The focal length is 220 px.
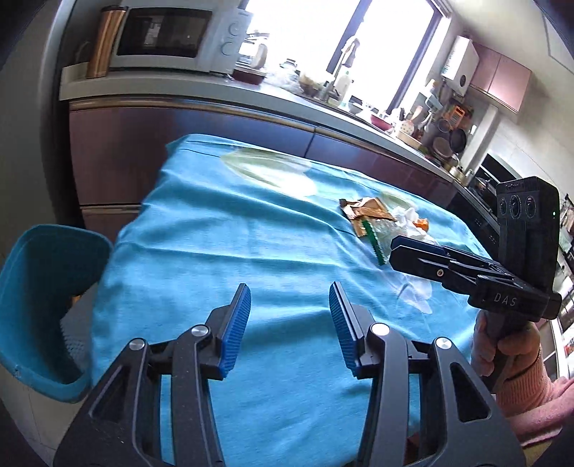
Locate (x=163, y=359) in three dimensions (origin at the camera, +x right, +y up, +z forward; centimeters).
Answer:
(-4.7, -4.7, 6.2)

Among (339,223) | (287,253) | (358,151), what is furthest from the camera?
(358,151)

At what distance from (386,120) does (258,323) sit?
161.2cm

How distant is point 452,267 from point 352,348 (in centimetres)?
10.8

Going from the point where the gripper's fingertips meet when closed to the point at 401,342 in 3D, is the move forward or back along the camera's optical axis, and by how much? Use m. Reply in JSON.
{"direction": "back", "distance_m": 0.064}

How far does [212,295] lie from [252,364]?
58 mm

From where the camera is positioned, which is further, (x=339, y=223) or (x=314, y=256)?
(x=339, y=223)

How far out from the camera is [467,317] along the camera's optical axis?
253mm

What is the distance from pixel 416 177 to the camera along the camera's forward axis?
1085 mm

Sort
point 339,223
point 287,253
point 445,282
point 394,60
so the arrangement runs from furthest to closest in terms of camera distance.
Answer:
point 394,60
point 339,223
point 287,253
point 445,282

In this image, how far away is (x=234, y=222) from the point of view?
0.22 metres

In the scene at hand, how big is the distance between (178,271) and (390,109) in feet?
6.35

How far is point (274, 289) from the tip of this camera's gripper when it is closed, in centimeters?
5.0

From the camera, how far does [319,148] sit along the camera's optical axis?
0.69m

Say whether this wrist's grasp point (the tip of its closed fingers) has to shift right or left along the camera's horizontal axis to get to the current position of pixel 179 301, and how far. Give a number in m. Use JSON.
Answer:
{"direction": "left", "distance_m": 0.076}

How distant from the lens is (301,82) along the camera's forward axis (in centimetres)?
92.3

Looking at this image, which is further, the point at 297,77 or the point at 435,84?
the point at 435,84

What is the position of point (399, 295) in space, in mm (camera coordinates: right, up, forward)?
(131, -75, 233)

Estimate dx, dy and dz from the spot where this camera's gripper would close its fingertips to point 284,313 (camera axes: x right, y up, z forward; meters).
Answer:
(-0.004, -0.027, 0.030)

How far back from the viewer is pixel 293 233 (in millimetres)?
244

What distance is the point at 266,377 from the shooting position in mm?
121

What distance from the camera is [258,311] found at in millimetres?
155

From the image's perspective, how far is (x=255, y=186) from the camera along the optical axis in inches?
10.98

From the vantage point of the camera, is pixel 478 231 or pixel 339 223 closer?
pixel 339 223

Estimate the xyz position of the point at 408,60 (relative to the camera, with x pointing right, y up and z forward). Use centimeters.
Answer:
(95.9, 138.8, 117.7)

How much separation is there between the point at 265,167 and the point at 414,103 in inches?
67.24

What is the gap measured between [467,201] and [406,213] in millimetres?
1431
